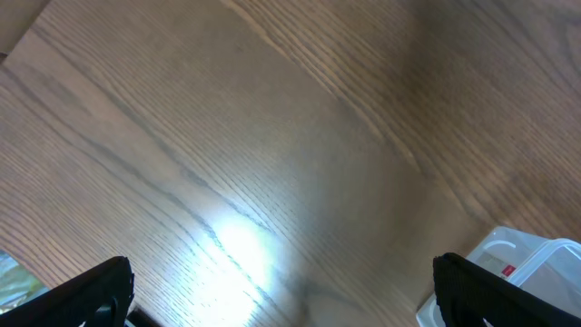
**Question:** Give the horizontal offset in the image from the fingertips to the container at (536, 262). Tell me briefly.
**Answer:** That's 231 millimetres right.

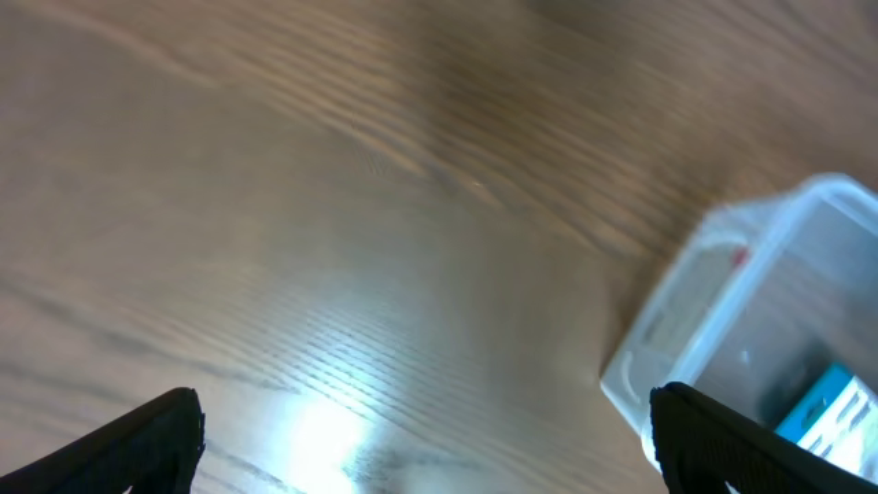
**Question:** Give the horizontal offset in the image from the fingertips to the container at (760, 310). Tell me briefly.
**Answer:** That's 244 millimetres right.

